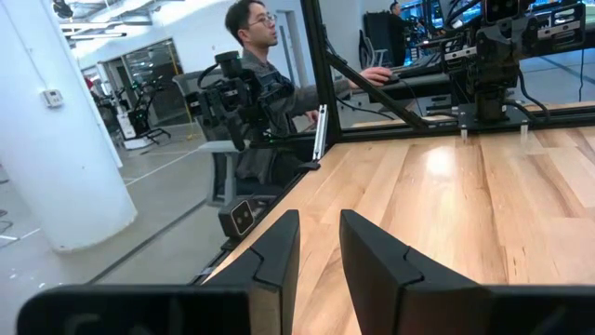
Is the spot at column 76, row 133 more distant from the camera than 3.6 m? No.
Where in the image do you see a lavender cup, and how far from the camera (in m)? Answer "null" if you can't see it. null
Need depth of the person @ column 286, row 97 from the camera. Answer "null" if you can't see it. 0.88 m.
